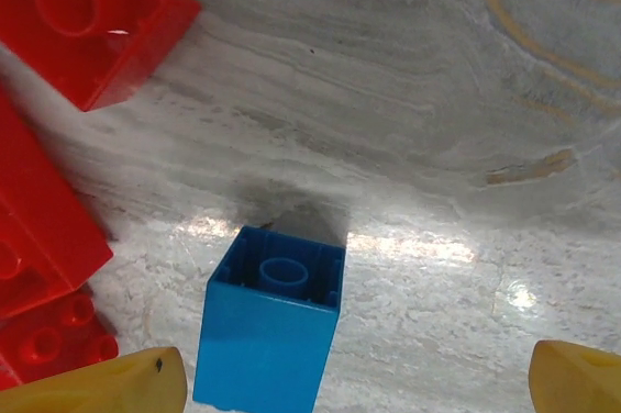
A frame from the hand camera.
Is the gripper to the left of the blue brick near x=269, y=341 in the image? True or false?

false

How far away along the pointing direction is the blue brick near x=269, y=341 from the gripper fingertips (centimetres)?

1.0 cm.

